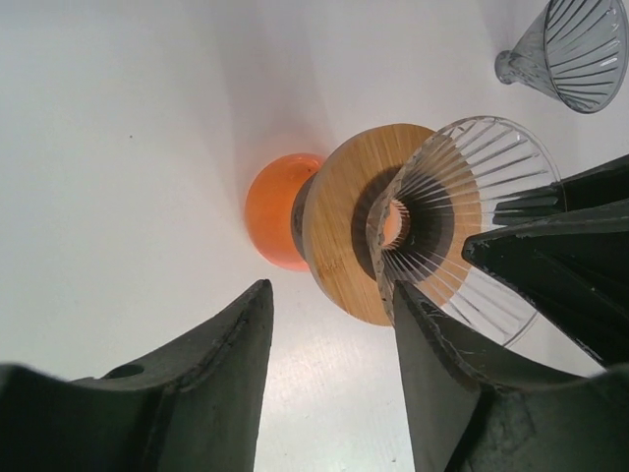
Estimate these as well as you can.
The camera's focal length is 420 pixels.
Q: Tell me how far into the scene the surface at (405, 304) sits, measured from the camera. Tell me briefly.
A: About 0.119 m from the camera.
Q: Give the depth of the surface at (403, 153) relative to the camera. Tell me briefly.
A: 0.201 m or so.
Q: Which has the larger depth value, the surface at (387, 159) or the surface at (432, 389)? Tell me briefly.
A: The surface at (387, 159).
